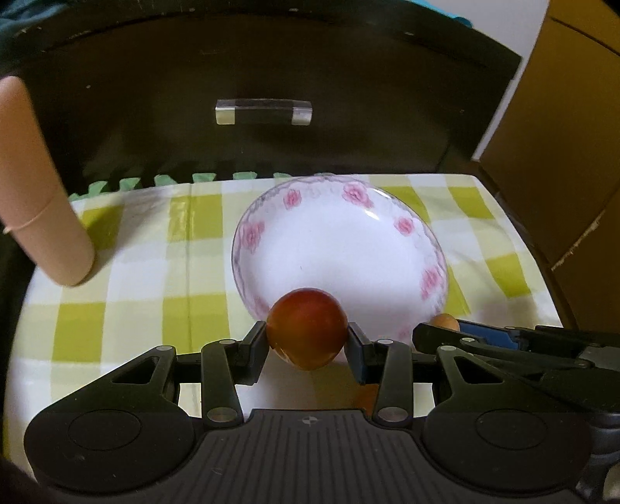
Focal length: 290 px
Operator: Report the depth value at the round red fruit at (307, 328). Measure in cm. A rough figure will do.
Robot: 13
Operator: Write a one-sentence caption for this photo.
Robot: A black gripper holds a round, reddish item in front of a floral-rimmed plate on a checked cloth.
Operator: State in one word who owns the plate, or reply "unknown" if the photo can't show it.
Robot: Unknown
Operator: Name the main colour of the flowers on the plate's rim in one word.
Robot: Pink
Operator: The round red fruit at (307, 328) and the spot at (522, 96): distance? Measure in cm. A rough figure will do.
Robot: 94
